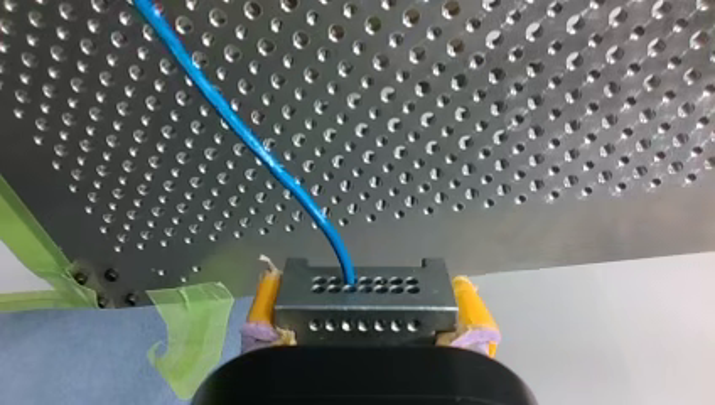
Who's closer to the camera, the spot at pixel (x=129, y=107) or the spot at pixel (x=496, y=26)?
spot at pixel (x=496, y=26)
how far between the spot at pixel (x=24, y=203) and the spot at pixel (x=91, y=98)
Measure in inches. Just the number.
4.7
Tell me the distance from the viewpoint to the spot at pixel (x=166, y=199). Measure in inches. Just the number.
14.2
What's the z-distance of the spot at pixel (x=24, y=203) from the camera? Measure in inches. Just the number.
14.6
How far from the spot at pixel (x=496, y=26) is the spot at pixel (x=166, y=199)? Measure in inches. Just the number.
9.6
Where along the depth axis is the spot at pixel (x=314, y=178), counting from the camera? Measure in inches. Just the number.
13.1
